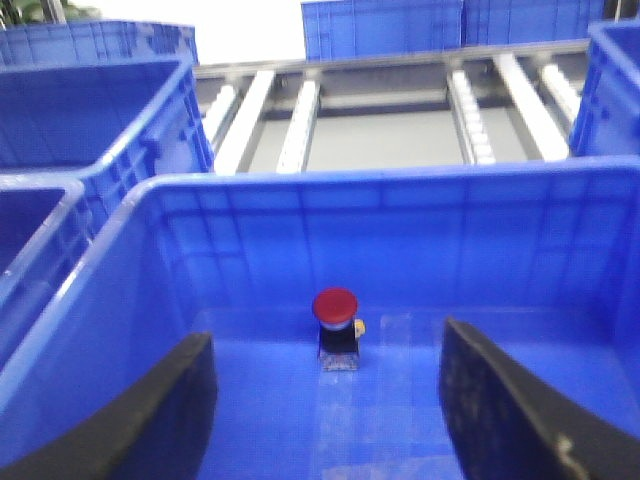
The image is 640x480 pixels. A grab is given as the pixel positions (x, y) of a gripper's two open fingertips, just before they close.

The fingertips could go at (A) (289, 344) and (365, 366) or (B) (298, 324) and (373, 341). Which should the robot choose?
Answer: B

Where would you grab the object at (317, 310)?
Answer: [[304, 330], [371, 321]]

